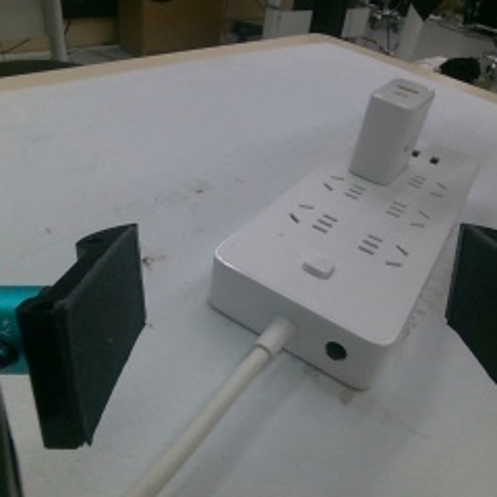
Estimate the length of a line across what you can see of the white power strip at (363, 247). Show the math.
Actual span ≈ 8.5 cm
Edges: (275, 200), (424, 281)
Span in pixels = sqrt((424 - 275)^2 + (281 - 200)^2) = 170 px
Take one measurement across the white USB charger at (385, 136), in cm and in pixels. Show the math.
Actual span ≈ 6.3 cm
Edges: (368, 181), (408, 81)
Span in pixels = sqrt((408 - 368)^2 + (181 - 81)^2) = 108 px
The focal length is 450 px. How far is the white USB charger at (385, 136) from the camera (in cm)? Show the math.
Depth = focal length * actual span / span in pixels = 450 * 6.3 / 108 = 26.2 cm
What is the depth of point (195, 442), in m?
0.15
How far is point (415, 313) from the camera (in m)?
0.23
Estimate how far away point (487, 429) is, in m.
0.18
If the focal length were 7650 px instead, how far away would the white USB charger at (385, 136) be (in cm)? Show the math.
Depth = focal length * actual span / span in pixels = 7650 * 6.3 / 108 = 446.2 cm
